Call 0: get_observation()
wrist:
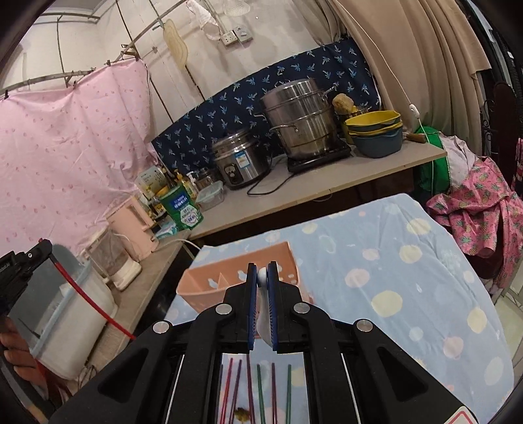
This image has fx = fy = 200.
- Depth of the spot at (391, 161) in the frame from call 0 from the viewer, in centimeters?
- 58.9 cm
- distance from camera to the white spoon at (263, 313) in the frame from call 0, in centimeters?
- 11.1 cm
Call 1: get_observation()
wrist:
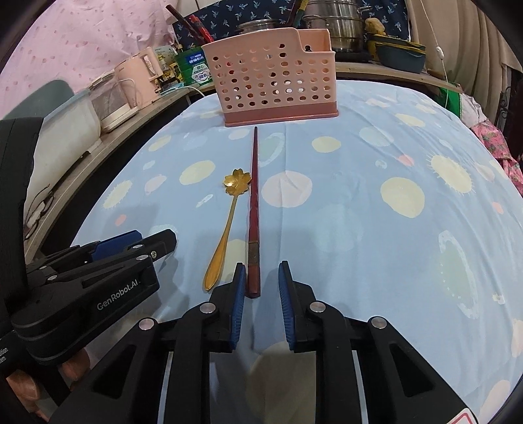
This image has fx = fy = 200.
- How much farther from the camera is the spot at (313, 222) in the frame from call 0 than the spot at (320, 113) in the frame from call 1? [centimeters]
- 27.8 cm
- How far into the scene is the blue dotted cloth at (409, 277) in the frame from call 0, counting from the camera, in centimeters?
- 27.8 cm
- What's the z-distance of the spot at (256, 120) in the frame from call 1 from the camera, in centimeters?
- 28.7 cm
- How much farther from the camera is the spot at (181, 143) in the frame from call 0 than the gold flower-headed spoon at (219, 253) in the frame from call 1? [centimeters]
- 104.4 cm
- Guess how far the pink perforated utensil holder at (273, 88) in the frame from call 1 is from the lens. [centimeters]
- 24.5 cm
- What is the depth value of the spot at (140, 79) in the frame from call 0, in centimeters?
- 94.5 cm
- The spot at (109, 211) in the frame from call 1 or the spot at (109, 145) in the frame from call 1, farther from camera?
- the spot at (109, 145) in the frame from call 1
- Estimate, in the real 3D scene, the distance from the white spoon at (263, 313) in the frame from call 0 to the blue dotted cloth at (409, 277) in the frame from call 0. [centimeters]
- 31.0 cm
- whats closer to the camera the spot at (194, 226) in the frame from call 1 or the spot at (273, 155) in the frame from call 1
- the spot at (194, 226) in the frame from call 1
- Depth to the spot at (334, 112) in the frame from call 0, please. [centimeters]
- 83.3 cm
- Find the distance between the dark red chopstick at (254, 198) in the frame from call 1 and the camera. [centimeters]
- 17.5 cm
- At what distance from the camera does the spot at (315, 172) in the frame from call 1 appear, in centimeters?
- 18.5 cm
